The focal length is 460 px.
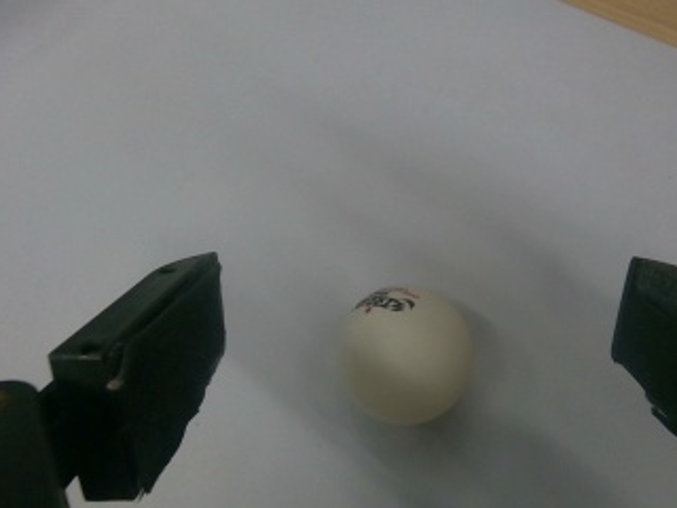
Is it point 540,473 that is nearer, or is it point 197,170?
point 540,473

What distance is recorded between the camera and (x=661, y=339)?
75mm

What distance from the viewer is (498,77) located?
0.656ft

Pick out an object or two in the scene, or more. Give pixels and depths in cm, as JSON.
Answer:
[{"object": "cream ball", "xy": [407, 354], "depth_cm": 12.0}]

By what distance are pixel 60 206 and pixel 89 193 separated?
0.01m

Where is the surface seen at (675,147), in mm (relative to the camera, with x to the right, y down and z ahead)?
(137, -43, 176)

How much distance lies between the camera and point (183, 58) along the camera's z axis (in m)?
0.23

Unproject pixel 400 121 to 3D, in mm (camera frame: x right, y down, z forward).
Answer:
(27, -57, 196)

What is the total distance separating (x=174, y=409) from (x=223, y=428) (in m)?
0.09

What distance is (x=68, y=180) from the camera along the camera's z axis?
0.20 m

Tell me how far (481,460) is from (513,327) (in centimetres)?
4.5

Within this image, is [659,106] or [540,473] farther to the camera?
[659,106]

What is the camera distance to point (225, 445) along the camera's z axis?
0.500 feet

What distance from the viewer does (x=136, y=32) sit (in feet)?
0.78

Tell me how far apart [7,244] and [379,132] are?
6.23 inches

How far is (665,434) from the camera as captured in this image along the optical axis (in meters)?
0.14

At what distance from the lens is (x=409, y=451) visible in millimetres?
144

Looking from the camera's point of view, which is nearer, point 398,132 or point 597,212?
point 597,212
